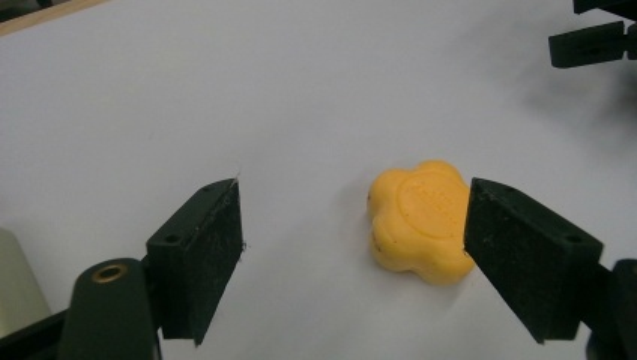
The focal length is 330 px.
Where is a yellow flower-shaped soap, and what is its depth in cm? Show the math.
Position in the image: (418, 197)
Endpoints: (415, 168), (424, 280)
Size in the image = √((424 − 415)² + (280 − 168)²) = 112 px
True size ≈ 5.6 cm
Depth = focal length × true size / size in the image = 330 × 5.6 / 112 = 16.5 cm
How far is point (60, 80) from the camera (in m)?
0.26
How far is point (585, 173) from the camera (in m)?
0.21
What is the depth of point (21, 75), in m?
0.26
